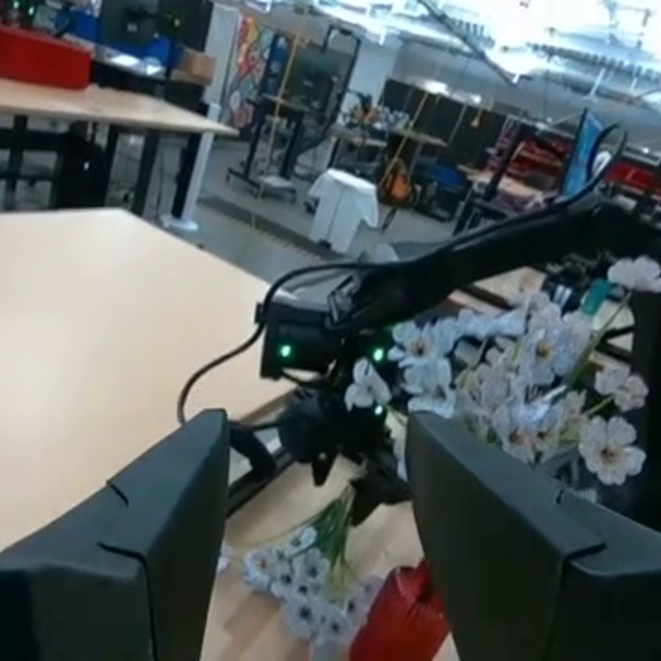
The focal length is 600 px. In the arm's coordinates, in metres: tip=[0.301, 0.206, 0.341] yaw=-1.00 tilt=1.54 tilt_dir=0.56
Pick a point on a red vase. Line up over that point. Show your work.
Red vase: at (403, 619)
Going straight down, the gripper lands: below the image
Error right in the image ≈ 0.166 m
Error up in the image ≈ 0.242 m
Image right, in the arm's axes = (cos(yaw), sin(yaw)) = (cos(-1.00), sin(-1.00)) = (0.540, -0.841)
Image up, in the arm's axes = (-sin(yaw), cos(yaw)) = (0.841, 0.540)
Move = error right · image right + error up · image up = 0.166 · (0.540, -0.841) + 0.242 · (0.841, 0.540) = (0.293, -0.009) m
Goal = tip + move = (0.301, 0.206) + (0.293, -0.009) = (0.594, 0.197) m
Distance to move = √(0.293² + (-0.009)²) = 0.293 m
Already lined up (within 0.02 m)? 0.293 ≥ 0.02, so no
